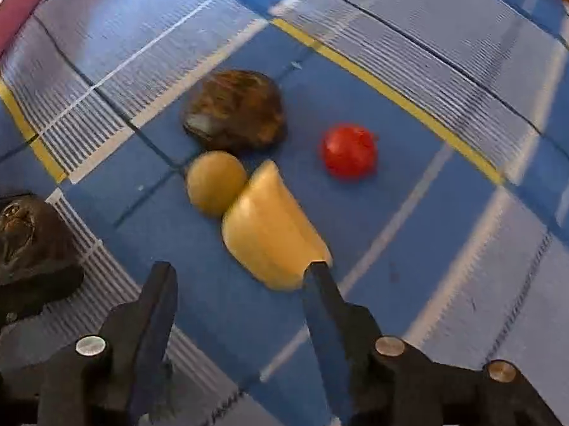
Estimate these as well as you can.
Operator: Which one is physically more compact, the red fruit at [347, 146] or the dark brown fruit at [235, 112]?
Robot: red fruit
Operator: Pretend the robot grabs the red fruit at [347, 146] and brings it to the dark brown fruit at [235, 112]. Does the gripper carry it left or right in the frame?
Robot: left
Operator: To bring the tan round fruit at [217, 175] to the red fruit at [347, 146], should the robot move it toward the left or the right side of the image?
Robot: right
